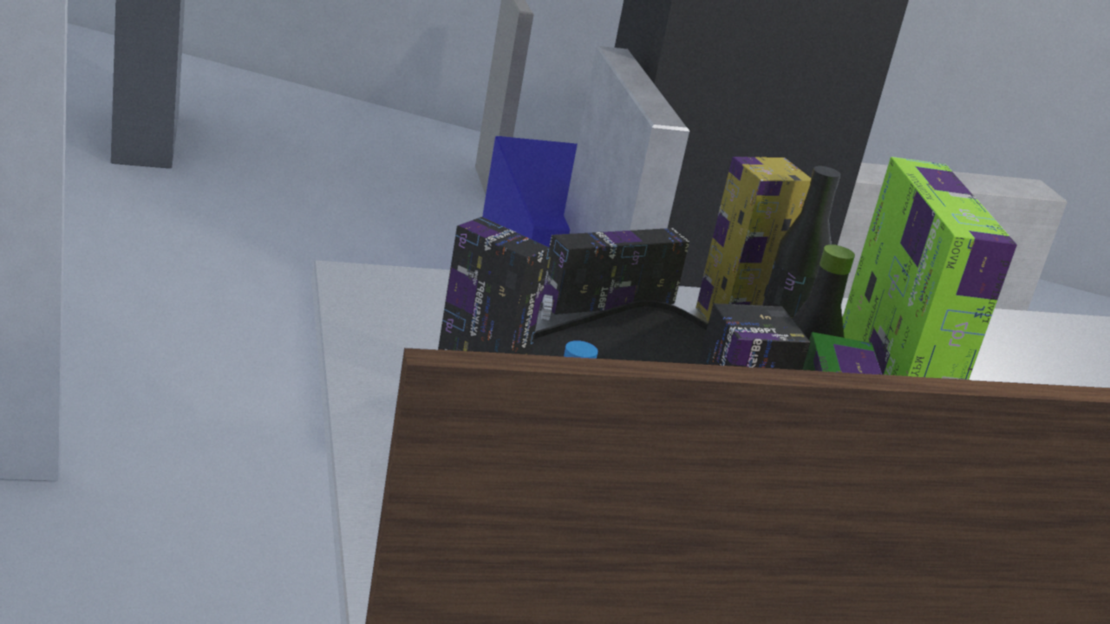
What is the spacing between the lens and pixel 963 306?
1.275 m

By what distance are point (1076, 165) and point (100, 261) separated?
2.787 m

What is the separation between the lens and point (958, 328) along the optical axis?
1.285 meters

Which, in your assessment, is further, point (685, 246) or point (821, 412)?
point (685, 246)

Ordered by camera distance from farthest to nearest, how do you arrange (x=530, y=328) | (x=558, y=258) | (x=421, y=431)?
(x=558, y=258) > (x=530, y=328) > (x=421, y=431)

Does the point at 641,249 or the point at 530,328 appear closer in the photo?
the point at 530,328

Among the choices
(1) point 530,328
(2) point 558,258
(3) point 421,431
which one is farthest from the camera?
(2) point 558,258

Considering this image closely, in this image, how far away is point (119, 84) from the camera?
377.6 cm

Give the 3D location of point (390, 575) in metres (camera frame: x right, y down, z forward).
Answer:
(-0.102, 0.164, 0.864)

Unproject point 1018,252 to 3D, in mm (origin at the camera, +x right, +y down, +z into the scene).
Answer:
(1176, -151, 3533)

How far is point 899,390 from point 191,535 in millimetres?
1878

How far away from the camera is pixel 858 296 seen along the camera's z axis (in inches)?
57.18

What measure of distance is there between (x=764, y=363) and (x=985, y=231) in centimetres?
23.7

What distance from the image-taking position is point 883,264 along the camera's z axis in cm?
139.7

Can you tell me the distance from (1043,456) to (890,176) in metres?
0.539

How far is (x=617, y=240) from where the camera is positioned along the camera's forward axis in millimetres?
1629

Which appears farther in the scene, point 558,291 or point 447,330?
point 558,291

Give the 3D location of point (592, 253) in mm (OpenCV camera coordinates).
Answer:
(43, -67, 1603)

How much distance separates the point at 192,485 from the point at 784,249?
148.2cm

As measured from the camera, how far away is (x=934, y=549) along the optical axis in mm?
941

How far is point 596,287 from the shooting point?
1630 millimetres

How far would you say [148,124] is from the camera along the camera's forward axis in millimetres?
3843

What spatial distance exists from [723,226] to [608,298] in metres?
0.160
